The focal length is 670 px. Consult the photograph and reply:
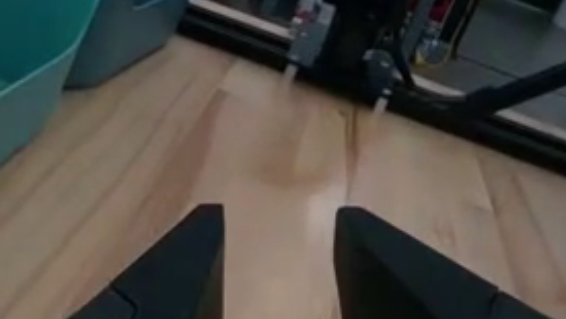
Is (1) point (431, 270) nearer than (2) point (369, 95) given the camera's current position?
Yes

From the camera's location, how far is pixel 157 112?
0.563m

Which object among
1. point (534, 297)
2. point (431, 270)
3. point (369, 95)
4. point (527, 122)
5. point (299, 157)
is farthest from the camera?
point (527, 122)

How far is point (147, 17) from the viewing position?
1.916 ft

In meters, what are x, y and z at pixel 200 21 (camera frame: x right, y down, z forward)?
(-0.098, -0.162, 0.772)

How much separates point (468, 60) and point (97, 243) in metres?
4.080

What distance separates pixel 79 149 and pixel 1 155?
81mm

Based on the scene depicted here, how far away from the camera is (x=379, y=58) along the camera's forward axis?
775mm

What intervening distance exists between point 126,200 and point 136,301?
374mm

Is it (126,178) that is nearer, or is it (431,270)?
(431,270)

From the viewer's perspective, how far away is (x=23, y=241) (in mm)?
365

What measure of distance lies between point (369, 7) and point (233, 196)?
330 millimetres

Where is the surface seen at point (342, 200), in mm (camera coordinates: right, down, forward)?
(46, 32, 538)

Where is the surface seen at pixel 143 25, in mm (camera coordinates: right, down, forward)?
(-126, -120, 587)

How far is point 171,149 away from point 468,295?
455 millimetres

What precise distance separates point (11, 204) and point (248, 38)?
442 mm

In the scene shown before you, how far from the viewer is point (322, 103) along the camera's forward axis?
71.8 centimetres

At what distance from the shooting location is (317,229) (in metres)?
0.487

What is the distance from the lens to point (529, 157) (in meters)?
0.776

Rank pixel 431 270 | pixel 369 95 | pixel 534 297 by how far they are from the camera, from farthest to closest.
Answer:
pixel 369 95 > pixel 534 297 > pixel 431 270

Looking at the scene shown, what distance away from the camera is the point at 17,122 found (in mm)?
389

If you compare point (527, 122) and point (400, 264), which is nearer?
point (400, 264)

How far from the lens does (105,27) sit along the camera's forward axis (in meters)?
0.518
